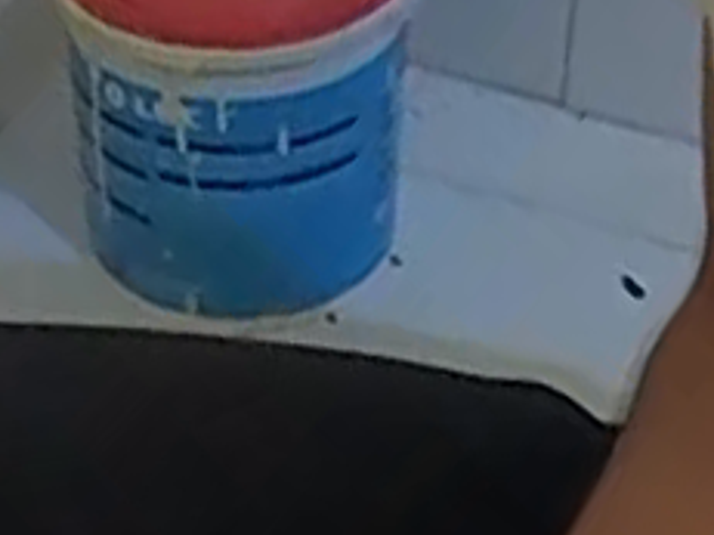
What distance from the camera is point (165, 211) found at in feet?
2.914

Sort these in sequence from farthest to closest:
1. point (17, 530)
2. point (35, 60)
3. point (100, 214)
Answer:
point (35, 60)
point (100, 214)
point (17, 530)

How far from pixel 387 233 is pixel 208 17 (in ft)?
0.599

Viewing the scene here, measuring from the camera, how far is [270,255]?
35.99 inches

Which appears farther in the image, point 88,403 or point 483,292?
point 483,292

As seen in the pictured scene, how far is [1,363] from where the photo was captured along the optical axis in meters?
0.428

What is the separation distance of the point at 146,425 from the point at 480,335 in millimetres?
520

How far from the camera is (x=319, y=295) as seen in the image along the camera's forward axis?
0.937 metres

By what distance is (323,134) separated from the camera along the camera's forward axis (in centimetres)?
85.6

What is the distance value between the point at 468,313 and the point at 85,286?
24.1cm

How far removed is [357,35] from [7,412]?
435 mm

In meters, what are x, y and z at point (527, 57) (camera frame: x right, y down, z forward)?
(0.098, -0.121, 1.038)

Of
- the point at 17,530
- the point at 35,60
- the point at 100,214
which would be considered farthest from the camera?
the point at 35,60

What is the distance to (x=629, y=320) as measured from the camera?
3.139 ft

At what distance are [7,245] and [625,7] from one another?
0.375 meters

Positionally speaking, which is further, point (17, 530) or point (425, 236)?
point (425, 236)

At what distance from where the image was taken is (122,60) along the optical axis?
31.98 inches

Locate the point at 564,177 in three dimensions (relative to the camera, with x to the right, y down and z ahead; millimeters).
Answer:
(115, -50, 1000)

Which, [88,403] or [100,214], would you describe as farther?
[100,214]

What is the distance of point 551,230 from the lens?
98.2 cm

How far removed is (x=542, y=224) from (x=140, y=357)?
557 millimetres

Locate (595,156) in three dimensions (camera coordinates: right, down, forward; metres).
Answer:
(0.133, -0.062, 1.011)

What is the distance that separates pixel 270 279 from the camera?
0.923 meters
